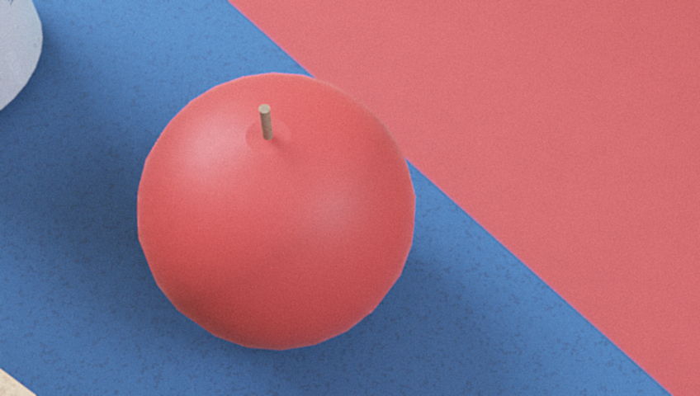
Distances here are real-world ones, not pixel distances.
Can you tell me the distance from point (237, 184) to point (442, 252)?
0.085 meters

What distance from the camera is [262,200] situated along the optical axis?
195mm

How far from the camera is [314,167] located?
0.198 metres

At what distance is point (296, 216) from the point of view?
0.640ft

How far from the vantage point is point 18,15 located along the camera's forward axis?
0.901ft

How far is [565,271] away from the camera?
1.247 metres

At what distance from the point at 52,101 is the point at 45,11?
0.042 m

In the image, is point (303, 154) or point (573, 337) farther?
point (573, 337)

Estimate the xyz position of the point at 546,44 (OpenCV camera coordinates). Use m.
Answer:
(0.330, -0.260, 1.477)

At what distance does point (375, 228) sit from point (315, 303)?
2.2 cm

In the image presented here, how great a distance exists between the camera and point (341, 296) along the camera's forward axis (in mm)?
205

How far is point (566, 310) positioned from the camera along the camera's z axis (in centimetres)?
25.0

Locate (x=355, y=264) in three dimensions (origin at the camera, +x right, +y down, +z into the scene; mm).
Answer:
(1, 15, 202)

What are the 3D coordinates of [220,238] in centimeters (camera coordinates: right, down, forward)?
(-2.9, 0.9, 19.6)

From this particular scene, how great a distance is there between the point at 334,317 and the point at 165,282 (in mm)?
42

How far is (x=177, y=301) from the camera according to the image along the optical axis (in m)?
0.212

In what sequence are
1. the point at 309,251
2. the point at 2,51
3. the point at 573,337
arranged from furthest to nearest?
the point at 2,51 → the point at 573,337 → the point at 309,251

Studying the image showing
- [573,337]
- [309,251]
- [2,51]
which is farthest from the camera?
[2,51]

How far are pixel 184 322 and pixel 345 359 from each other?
0.154 feet

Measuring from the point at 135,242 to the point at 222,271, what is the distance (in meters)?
0.073

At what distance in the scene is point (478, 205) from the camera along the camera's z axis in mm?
1306

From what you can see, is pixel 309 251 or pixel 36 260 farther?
pixel 36 260
